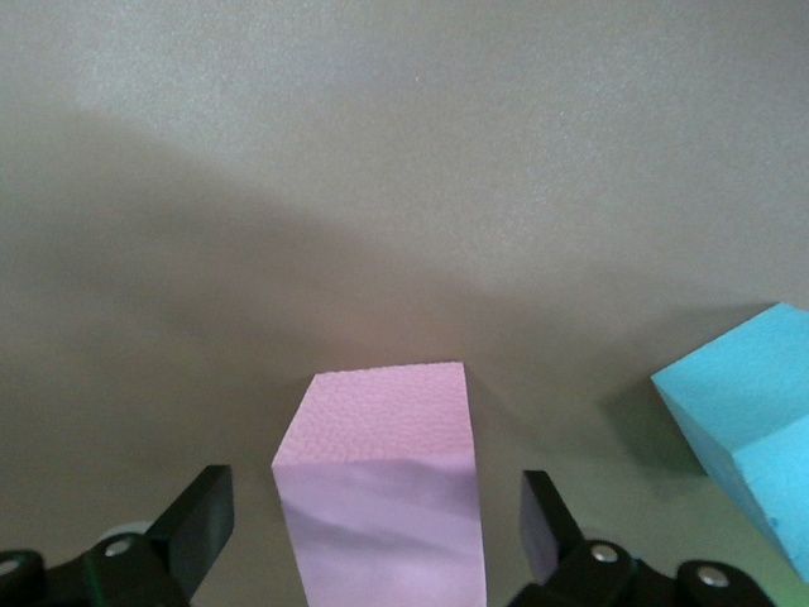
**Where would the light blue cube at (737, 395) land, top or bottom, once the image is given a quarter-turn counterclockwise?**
Top

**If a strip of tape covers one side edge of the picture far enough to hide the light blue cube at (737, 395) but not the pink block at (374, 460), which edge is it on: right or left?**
Right

